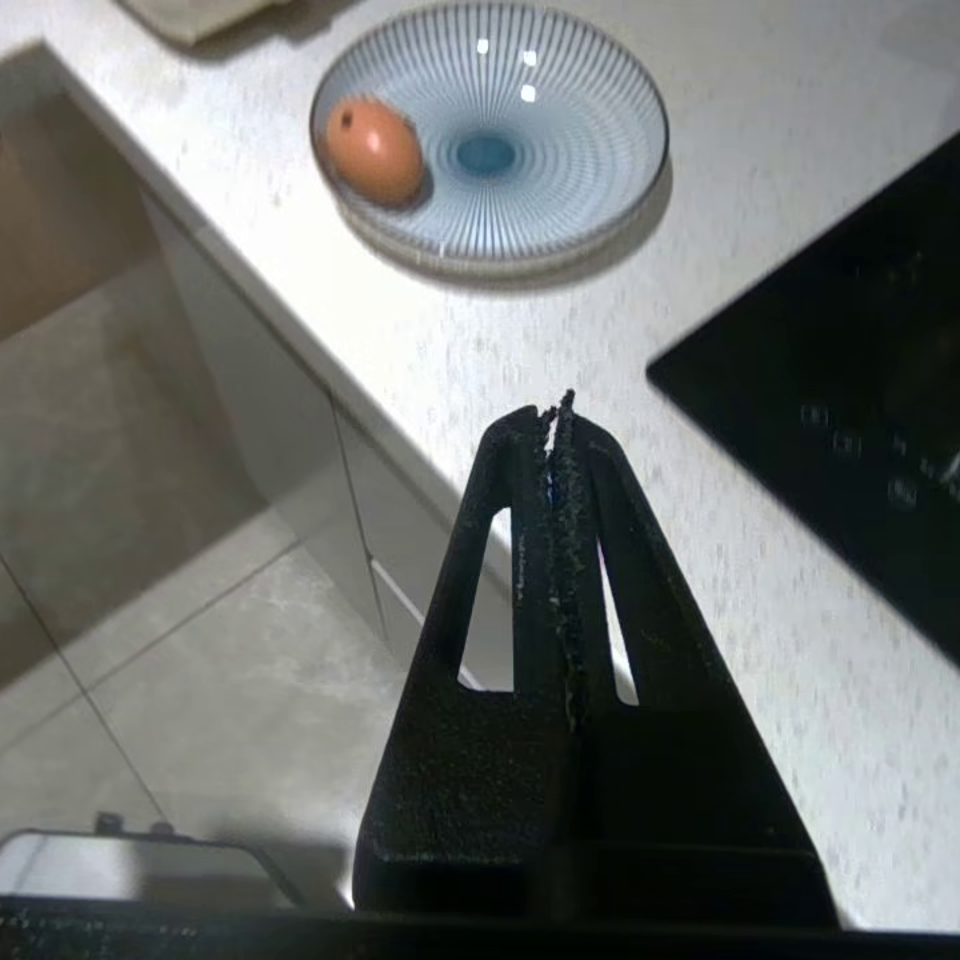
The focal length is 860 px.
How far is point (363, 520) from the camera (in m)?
0.682
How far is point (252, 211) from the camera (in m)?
0.444
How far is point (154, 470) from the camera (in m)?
1.320
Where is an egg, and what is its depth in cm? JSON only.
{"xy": [372, 148], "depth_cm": 40.5}
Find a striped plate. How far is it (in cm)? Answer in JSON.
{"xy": [527, 98], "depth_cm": 46.9}
